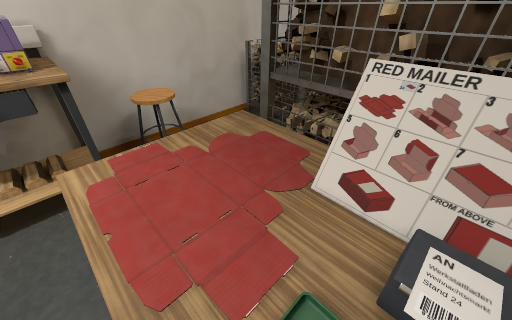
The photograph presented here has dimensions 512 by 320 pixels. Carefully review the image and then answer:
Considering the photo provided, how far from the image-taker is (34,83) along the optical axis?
1.050m

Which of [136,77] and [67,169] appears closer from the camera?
[67,169]

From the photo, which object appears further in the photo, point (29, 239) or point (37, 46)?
point (37, 46)

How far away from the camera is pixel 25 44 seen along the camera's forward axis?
138.4cm

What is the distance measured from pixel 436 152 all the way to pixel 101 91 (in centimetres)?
218.4

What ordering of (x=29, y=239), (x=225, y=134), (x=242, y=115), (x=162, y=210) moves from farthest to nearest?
(x=29, y=239) > (x=242, y=115) > (x=225, y=134) > (x=162, y=210)

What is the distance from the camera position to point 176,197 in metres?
0.496

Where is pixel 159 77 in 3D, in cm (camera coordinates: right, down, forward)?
(-89.9, -76.9, 208.7)

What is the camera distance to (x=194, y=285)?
0.343 metres

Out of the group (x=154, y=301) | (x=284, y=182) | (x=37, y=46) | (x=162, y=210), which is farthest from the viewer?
(x=37, y=46)

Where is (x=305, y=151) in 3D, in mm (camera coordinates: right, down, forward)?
(145, -25, 656)

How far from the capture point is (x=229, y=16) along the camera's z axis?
2333mm

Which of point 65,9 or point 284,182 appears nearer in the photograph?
point 284,182

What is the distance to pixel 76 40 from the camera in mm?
1587

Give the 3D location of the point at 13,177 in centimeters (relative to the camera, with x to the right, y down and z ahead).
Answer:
(-149.1, 10.8, 137.8)

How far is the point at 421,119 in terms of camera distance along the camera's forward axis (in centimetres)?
40.2

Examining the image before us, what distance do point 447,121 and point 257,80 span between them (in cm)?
263.0

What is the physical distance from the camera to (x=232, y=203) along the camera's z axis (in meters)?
0.481

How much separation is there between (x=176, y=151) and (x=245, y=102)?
246.1 cm

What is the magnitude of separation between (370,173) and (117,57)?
2.082 meters

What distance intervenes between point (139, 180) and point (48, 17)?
1700 millimetres

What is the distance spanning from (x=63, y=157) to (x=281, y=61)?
6.873 feet

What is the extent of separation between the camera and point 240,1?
2351mm
